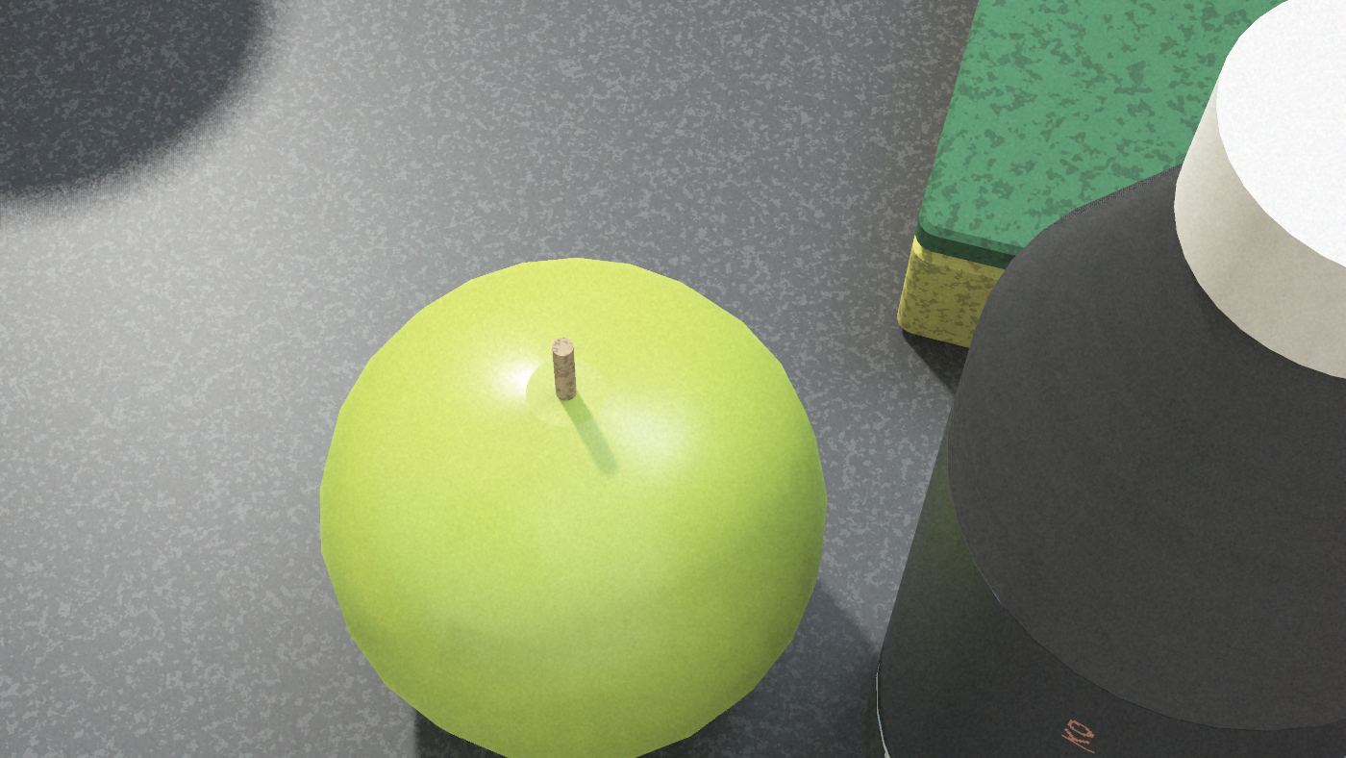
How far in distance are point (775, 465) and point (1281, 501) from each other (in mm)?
80

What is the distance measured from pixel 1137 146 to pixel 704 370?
9.3 cm

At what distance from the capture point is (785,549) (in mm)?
223

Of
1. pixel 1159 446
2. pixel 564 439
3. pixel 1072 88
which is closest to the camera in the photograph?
pixel 1159 446

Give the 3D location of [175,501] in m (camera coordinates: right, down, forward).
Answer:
(-0.076, 0.019, 0.277)

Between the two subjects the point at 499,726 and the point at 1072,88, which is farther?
the point at 1072,88

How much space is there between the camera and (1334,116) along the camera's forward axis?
0.14 meters

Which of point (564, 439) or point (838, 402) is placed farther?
point (838, 402)

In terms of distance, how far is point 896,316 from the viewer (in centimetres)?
29.5

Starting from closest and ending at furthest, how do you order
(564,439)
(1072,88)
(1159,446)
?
(1159,446)
(564,439)
(1072,88)

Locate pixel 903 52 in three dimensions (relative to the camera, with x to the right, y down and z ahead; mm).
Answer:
(41, -58, 324)

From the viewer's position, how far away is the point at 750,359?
22.9cm

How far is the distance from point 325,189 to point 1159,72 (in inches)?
5.43

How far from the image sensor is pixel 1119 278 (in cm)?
15.9

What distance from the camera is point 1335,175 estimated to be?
0.447 feet

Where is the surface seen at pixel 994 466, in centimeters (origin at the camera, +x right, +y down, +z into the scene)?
(3.0, 0.8, 17.0)

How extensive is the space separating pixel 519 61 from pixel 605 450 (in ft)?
0.42

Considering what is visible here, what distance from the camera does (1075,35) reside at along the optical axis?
287mm

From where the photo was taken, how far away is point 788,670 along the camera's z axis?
0.865ft

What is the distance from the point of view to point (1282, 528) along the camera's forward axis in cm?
15.3

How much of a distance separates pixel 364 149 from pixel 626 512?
0.12 metres

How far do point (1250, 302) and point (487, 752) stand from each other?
0.484ft
